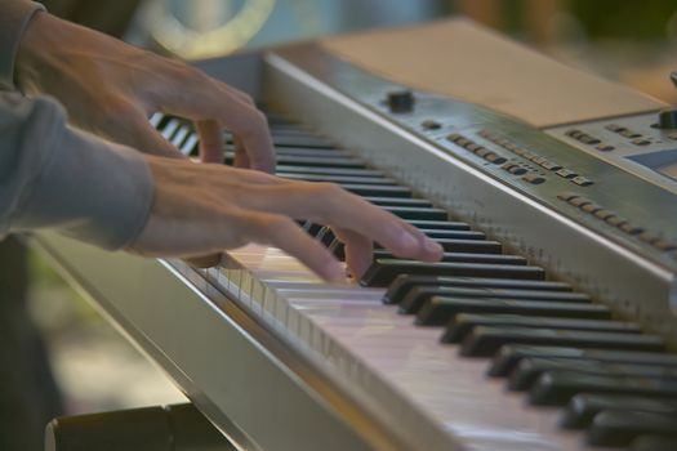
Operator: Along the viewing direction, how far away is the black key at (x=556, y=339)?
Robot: 872 mm
